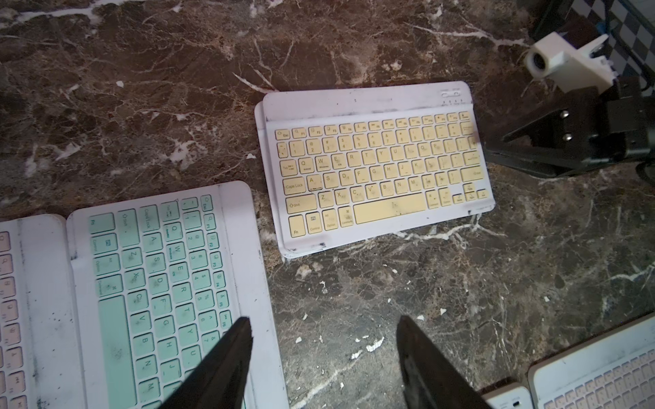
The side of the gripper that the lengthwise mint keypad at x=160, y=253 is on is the left.
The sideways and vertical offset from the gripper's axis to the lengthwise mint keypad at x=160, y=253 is 14 centimeters left and 4 centimeters down.
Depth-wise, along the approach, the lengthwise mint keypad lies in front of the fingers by 10 centimeters.
